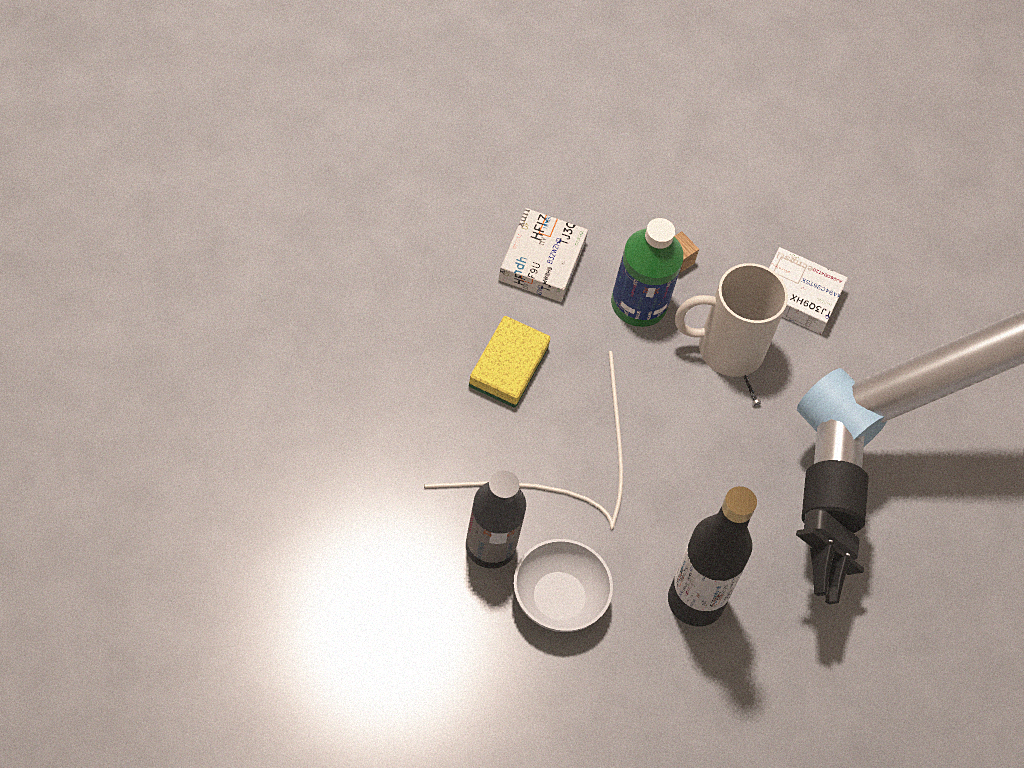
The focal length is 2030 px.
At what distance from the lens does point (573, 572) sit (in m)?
2.086

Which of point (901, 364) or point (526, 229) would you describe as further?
point (526, 229)

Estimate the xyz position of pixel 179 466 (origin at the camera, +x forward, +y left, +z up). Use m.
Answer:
(2.106, 0.346, -0.086)

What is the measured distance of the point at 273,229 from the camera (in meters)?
2.262

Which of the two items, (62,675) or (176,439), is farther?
(176,439)

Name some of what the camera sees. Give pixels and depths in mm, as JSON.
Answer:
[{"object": "bottle", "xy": [647, 274], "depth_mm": 2160}]

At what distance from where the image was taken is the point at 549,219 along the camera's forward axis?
89.56 inches

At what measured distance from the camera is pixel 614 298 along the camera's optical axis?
2242 millimetres

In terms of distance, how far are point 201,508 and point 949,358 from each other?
0.781 m

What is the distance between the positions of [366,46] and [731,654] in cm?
85.4

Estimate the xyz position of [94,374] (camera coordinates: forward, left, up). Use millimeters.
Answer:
(2149, 443, 10)

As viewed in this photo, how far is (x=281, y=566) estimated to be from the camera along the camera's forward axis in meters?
2.062

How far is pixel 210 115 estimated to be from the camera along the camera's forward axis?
7.645 ft

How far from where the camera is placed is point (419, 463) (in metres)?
2.136

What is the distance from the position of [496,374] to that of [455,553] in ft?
0.678

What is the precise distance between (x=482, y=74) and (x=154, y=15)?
39.4 cm

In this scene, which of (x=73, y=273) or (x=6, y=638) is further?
(x=73, y=273)

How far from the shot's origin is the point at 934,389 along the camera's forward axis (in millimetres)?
2069
